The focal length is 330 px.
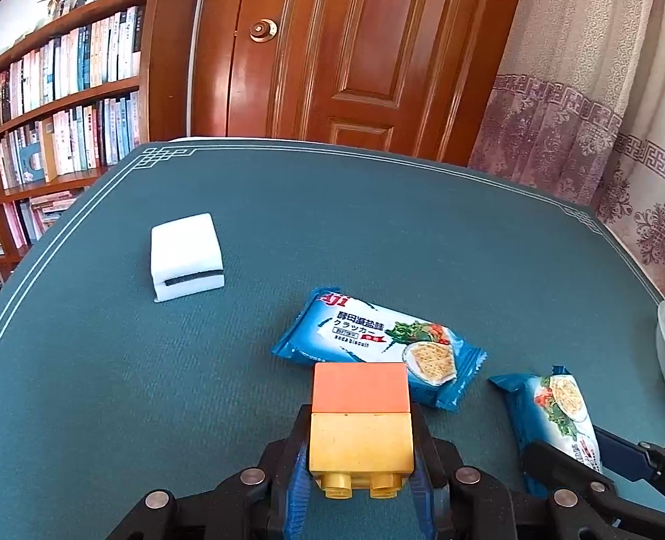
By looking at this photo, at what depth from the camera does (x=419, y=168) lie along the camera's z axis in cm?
42.2

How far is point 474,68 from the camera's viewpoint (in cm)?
76.1

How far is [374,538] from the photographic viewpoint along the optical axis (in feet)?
0.325

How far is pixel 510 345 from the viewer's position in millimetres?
195

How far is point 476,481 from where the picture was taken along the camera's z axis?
64 mm

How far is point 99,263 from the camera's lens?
212 mm

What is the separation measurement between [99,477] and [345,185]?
0.325 m

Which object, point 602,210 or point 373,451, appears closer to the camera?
point 373,451

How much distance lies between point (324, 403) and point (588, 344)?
24.0 cm

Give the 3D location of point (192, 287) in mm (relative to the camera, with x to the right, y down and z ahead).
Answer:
(-88, 8, 192)

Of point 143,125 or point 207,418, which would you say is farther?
point 143,125

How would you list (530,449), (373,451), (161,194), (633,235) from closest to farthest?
(373,451) < (530,449) < (161,194) < (633,235)

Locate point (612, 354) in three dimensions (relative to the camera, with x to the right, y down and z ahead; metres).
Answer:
(0.241, 0.062, 0.200)

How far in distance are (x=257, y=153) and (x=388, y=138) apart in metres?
0.622

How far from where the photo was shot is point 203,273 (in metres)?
0.190

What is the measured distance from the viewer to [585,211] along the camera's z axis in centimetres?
47.2

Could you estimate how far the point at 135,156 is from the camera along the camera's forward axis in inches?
15.07

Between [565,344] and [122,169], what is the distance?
0.509 m

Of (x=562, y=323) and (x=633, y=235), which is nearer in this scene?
(x=562, y=323)

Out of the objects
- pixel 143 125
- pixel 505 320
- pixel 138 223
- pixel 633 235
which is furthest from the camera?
pixel 143 125

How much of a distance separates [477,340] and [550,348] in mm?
65

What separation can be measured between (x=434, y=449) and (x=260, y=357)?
0.109 metres

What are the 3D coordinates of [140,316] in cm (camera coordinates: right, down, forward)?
(-11.9, 2.4, 17.7)
